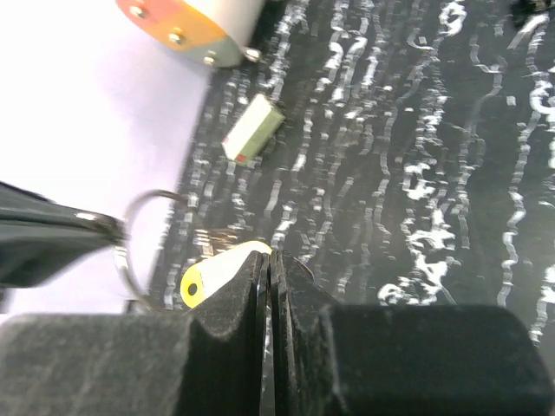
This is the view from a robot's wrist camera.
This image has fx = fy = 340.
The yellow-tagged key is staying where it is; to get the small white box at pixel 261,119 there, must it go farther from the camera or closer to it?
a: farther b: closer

b

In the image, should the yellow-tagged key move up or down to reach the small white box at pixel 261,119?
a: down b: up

b

